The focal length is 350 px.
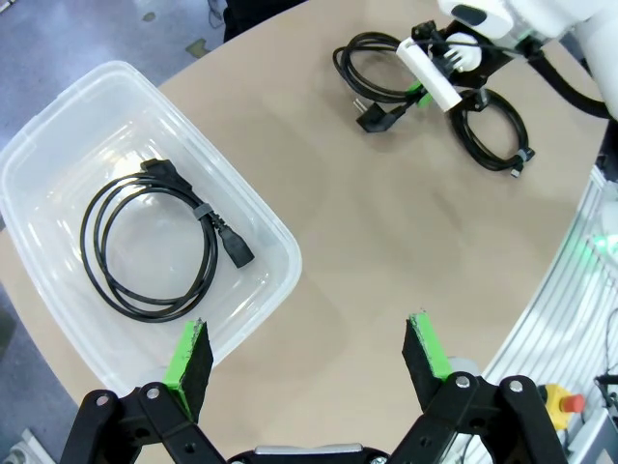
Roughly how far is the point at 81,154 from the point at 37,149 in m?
0.072

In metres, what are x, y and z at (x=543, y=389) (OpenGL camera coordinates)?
(0.466, -0.300, -0.540)

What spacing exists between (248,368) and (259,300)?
79mm

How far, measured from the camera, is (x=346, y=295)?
0.406m

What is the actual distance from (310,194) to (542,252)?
14.57 inches

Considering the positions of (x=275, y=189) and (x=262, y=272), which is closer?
(x=262, y=272)

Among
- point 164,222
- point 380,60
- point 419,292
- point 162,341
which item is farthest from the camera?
point 380,60

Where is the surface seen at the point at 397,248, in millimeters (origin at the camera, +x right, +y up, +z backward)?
(111, -14, -429)

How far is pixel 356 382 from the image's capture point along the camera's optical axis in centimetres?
38.3

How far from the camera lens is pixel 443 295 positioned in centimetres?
42.3

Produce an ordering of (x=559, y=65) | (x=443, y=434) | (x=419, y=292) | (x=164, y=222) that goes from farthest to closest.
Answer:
(x=559, y=65)
(x=419, y=292)
(x=164, y=222)
(x=443, y=434)

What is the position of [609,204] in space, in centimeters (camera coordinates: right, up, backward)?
(77.3, 8.5, -65.8)

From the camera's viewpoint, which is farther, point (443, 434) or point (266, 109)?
point (266, 109)

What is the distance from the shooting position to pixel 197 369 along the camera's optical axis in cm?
11.9

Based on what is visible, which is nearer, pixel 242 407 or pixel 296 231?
pixel 242 407

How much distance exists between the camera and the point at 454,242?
44.2 cm

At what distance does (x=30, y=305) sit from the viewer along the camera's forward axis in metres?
0.346

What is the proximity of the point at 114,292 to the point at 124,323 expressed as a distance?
3.8 cm

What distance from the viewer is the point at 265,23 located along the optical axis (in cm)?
49.6

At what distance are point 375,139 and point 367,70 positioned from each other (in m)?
0.128

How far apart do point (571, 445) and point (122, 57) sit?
2.260m

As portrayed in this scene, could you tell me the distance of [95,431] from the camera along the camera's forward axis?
0.072m

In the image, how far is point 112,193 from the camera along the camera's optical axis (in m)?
0.346
